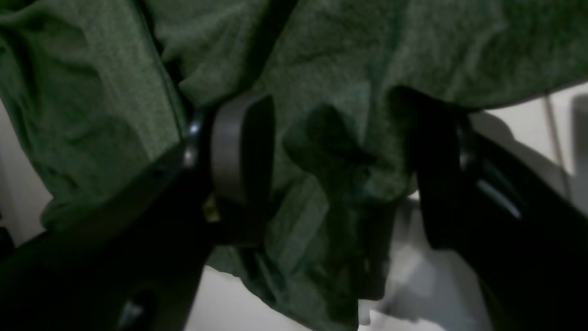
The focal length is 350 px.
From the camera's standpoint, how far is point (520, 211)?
0.201 ft

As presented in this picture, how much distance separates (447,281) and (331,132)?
6.4cm

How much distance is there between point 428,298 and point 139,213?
100 mm

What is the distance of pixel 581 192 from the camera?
8.0 cm

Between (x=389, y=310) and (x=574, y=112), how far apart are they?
9.6 cm

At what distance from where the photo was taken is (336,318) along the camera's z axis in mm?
124

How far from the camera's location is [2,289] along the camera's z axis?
0.180 ft

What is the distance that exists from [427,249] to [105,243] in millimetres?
94

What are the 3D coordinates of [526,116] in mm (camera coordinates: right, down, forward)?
(55, -12, 77)

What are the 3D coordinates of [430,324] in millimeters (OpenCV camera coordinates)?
(50, 58, 125)

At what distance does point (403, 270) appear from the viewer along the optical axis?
0.404 feet

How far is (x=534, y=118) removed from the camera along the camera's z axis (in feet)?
0.252

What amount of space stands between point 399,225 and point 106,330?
8.3 centimetres

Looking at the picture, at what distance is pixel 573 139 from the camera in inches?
3.06

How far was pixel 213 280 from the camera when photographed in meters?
0.225

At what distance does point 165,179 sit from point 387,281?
0.283ft

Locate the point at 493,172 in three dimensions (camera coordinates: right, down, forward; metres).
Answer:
(0.042, 0.002, 0.069)

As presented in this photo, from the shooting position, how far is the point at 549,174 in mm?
81
